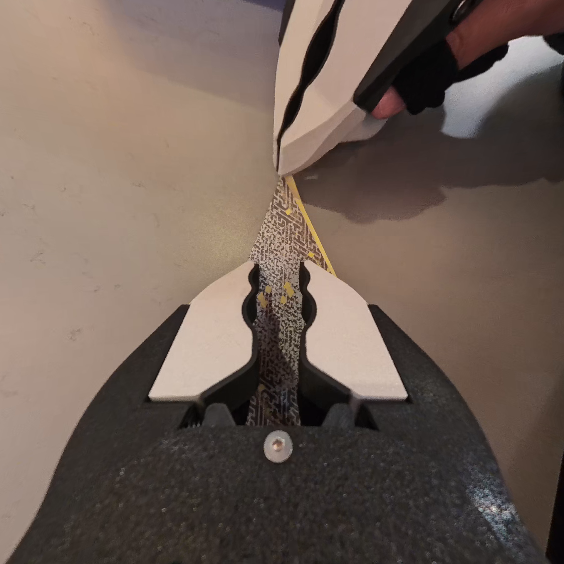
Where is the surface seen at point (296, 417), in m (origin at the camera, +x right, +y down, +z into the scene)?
(0.008, 0.075, 0.131)

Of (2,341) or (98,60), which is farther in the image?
(98,60)

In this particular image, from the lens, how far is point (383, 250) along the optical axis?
0.489ft

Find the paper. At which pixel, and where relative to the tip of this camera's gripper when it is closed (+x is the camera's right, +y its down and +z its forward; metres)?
(283, 232), offset (0.002, -0.022, 0.009)

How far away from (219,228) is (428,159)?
0.148m

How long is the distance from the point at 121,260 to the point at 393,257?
171 millimetres

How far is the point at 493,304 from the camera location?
142 millimetres

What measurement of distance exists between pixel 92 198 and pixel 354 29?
172 millimetres

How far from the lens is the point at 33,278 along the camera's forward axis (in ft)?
0.481

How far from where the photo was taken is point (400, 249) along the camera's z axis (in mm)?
149

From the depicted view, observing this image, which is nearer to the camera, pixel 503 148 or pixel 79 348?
pixel 79 348

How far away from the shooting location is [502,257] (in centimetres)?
14.7

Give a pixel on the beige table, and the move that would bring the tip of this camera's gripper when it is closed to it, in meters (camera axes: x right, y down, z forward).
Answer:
(122, 152), offset (-0.109, -0.079, 0.020)

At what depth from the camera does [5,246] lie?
150 millimetres

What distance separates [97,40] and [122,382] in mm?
260

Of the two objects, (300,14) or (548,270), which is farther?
(548,270)

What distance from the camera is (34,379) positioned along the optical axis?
0.135m

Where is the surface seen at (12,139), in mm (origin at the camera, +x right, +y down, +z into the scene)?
(-187, -99, 165)

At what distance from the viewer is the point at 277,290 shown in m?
0.145
